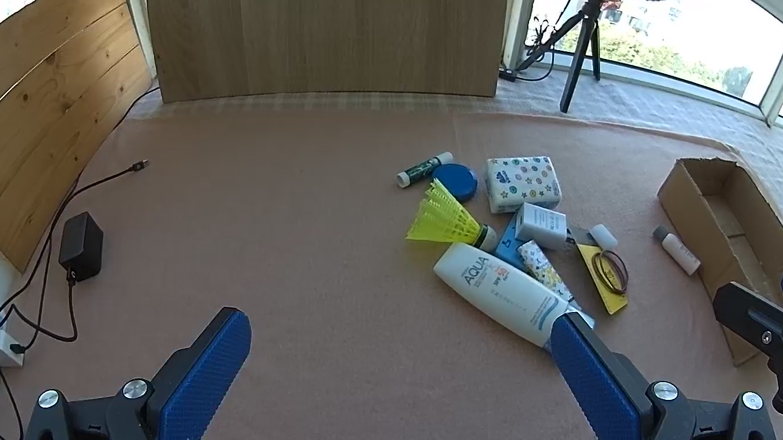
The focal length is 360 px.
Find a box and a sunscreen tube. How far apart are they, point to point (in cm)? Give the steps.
Box: at (696, 204), depth: about 31.9 cm
Sunscreen tube: at (493, 285), depth: about 28.4 cm
Difference across the image: about 27.3 cm
Depth difference = 31.9 - 28.4 = 3.5 cm
Distance = sqrt(difference across the image^2 + depth difference^2) = sqrt(27.3^2 + 3.5^2) = 27.5 cm
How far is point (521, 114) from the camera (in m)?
0.505
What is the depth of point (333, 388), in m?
0.246
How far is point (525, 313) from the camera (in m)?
0.267
